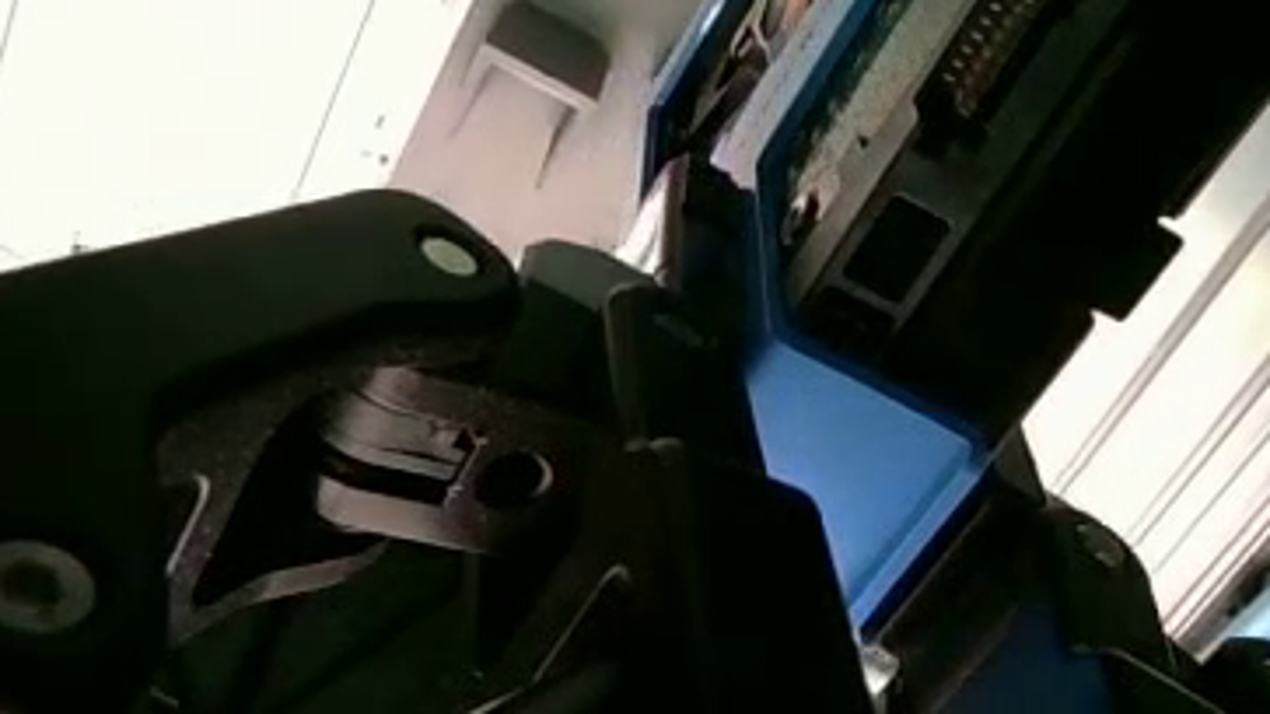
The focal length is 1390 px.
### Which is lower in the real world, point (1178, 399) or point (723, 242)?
It's point (1178, 399).

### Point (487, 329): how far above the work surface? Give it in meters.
It's 0.350m up.

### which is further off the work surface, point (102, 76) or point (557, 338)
Point (557, 338) is higher.

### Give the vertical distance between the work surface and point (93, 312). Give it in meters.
It's 0.370m up.

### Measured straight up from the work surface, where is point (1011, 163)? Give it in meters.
Its height is 0.328m.

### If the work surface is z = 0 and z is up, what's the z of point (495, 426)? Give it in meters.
It's 0.353m up.

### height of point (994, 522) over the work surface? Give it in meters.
Its height is 0.335m.

